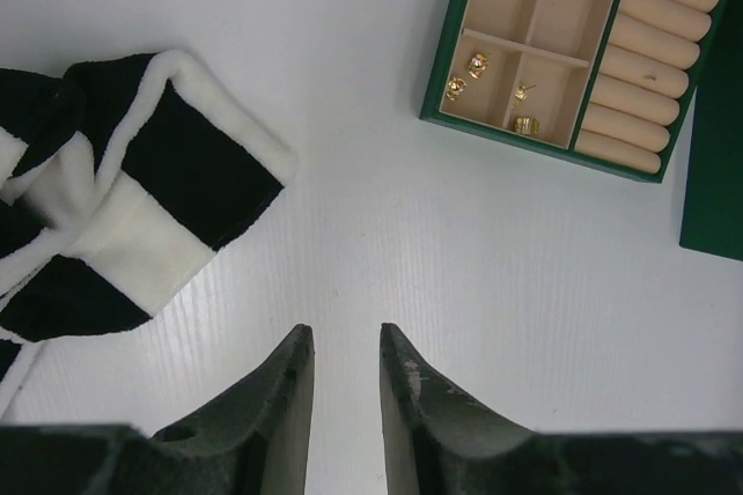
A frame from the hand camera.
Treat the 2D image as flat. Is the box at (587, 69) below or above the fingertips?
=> above
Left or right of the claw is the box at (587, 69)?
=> right
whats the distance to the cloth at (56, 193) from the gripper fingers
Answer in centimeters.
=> about 17.2 cm
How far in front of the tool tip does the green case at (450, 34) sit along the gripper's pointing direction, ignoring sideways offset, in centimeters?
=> about 19.2 cm
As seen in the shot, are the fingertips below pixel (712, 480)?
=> no
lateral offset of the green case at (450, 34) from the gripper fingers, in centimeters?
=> right 5.7 cm
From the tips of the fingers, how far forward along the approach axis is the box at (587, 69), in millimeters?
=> about 190 mm
